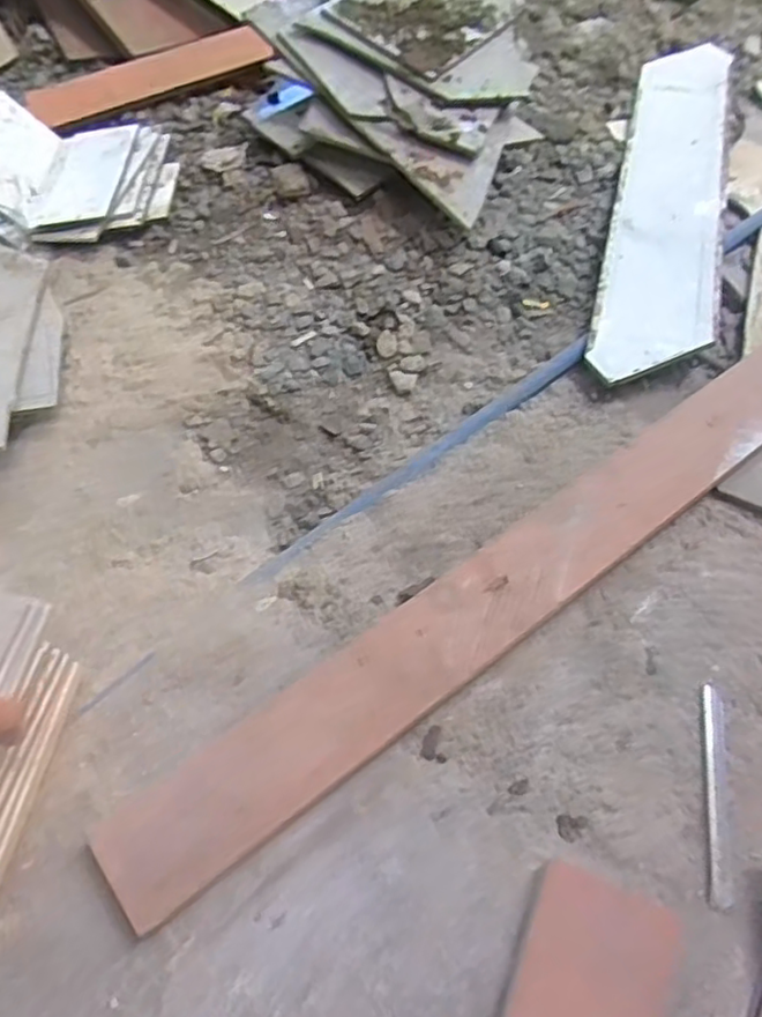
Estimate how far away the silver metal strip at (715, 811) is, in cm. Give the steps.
Endpoints: (711, 684), (719, 909)
Real size ≈ 18.6 cm
Size in the image = sqrt((719 - 711)^2 + (909 - 684)^2) = 225 px
Focal length ≈ 750 px
Distance = focal length * real size / size in the image = 750 * 18.6 / 225 = 62.0 cm
